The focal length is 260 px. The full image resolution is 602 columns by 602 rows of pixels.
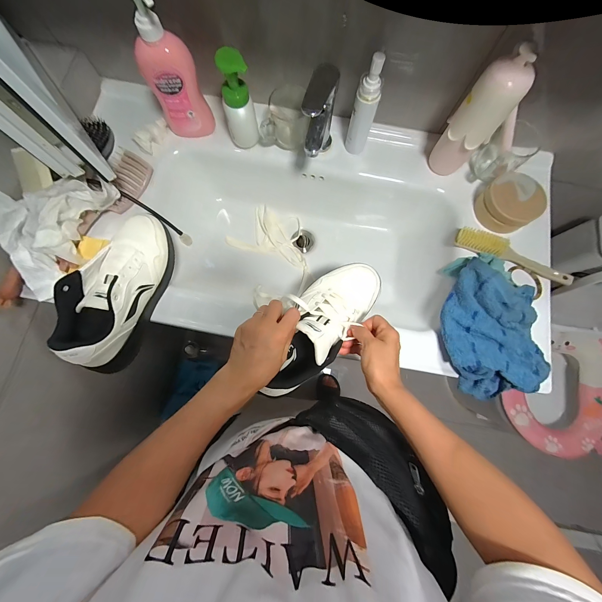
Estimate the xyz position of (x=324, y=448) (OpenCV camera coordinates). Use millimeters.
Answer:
(29, 184, 331)

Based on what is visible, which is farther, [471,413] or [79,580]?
[471,413]

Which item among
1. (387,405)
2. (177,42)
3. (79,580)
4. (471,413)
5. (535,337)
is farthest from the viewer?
(471,413)

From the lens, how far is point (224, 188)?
2.098 feet

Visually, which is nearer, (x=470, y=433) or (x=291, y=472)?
(x=291, y=472)

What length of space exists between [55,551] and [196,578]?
113 mm

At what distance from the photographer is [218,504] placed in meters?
0.239

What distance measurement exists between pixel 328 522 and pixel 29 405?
0.703 meters

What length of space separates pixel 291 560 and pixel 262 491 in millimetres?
69

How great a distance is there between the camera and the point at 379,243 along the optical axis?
644mm

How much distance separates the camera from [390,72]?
524 mm

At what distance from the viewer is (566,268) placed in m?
0.742

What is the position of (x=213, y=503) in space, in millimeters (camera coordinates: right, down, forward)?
(-79, 182, 238)

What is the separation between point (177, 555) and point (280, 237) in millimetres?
580

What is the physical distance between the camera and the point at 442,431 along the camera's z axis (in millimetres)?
289

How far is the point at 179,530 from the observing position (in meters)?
0.205

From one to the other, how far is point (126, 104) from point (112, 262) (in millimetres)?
396

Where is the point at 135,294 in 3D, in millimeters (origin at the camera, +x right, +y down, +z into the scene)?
(-268, -11, 428)

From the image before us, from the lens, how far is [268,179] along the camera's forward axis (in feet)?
2.133

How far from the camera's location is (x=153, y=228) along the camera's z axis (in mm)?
475

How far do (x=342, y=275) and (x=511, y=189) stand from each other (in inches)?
14.75

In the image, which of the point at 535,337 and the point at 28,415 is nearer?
the point at 535,337

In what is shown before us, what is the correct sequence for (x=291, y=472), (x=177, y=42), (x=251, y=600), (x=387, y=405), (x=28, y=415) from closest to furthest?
(x=251, y=600) → (x=291, y=472) → (x=387, y=405) → (x=177, y=42) → (x=28, y=415)
